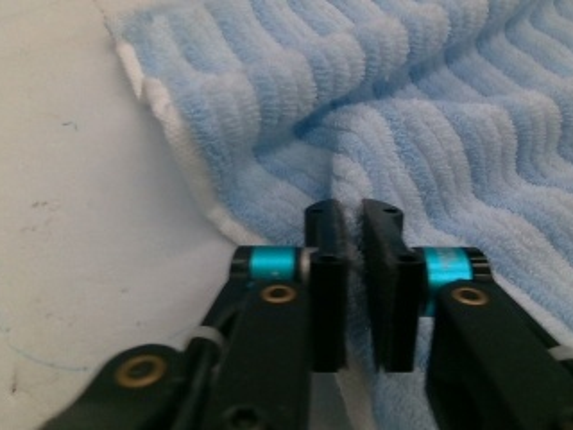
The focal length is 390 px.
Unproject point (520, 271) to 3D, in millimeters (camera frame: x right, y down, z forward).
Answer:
(60, 14, 95)

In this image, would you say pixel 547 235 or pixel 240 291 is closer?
pixel 240 291

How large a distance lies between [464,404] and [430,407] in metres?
0.012

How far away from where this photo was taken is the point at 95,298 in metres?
0.112

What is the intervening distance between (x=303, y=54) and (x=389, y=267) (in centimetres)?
7.9

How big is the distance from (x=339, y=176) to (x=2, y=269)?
0.331 feet

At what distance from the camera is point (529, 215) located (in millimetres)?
105

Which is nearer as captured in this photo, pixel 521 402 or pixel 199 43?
pixel 521 402

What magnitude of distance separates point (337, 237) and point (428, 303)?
0.076 ft

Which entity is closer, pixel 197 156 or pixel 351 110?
pixel 197 156

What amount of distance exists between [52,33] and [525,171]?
203 millimetres

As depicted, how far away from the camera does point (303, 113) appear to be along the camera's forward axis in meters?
0.123

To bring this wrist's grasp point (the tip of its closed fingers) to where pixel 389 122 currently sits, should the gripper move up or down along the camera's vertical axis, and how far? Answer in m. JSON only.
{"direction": "up", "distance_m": 0.037}

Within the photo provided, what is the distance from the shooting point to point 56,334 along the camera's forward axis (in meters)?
0.107

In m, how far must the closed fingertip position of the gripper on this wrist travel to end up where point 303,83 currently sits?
0.050

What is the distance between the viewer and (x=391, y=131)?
0.395 feet

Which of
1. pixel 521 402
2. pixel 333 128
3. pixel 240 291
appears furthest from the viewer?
pixel 333 128

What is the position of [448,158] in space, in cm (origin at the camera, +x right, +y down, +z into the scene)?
(5.0, -1.7, 11.5)

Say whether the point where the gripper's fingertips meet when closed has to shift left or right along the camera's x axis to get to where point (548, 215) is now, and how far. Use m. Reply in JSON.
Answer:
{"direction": "right", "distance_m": 0.057}

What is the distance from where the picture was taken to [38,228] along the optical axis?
0.125m

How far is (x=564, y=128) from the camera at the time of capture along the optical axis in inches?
5.11

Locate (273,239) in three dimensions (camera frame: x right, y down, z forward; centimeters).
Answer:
(-0.3, 0.6, 10.3)

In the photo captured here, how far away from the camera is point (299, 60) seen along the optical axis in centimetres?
12.2

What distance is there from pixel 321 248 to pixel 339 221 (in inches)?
0.49

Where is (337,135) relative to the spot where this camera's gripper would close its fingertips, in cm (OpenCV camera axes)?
(-0.1, -3.3, 1.1)

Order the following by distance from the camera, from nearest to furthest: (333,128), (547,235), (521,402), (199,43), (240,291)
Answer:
1. (521,402)
2. (240,291)
3. (547,235)
4. (333,128)
5. (199,43)

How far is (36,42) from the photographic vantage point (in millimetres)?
177
